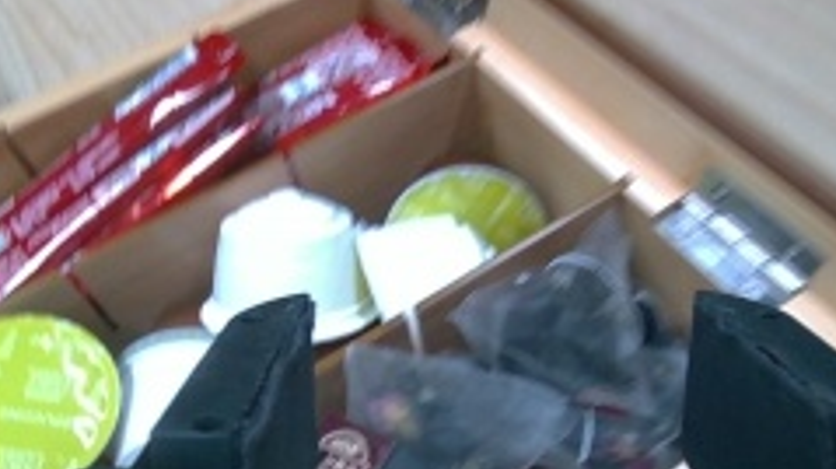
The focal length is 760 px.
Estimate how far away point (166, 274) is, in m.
0.23
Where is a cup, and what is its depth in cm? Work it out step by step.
Position in the image: (285, 243)
Endpoints: (217, 256), (360, 271)
Span in pixels = √((360 - 217)² + (271 - 256)²) = 144 px
Real span ≈ 4.0 cm
Depth = focal length · real span / span in pixels = 760 · 4.0 / 144 = 21.1 cm
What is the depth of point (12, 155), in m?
0.25
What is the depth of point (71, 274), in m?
0.21
